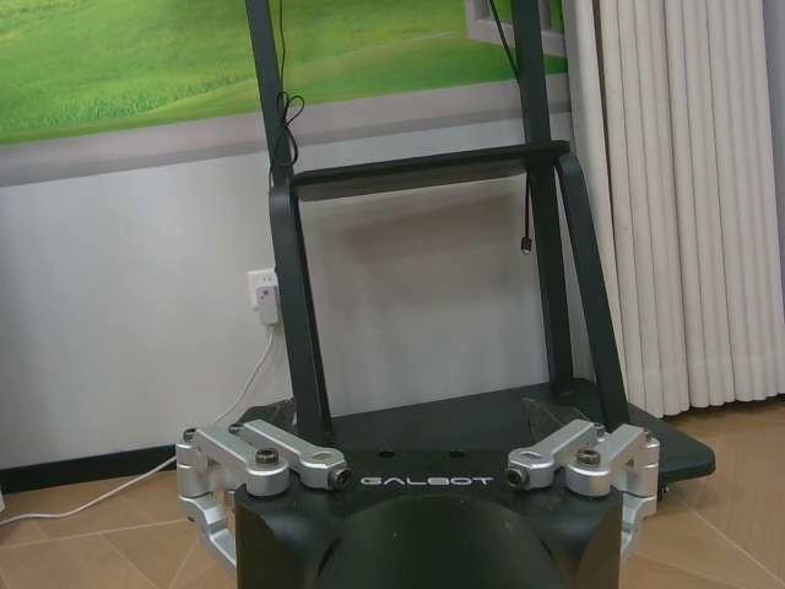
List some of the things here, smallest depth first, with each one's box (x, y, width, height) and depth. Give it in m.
1. black metal stand: [247, 0, 467, 482]; 0.822 m
2. beige curtain: [564, 0, 221, 416]; 0.945 m
3. green landscape picture: [0, 0, 511, 144]; 1.006 m
4. black cable: [269, 0, 36, 187]; 1.039 m
5. white power plug: [248, 268, 32, 57]; 1.072 m

